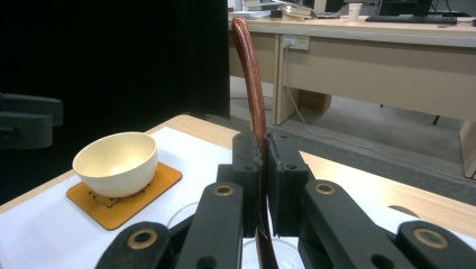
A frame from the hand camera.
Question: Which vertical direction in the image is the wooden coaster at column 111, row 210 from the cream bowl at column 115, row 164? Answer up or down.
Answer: down

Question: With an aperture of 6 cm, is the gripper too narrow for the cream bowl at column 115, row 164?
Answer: yes

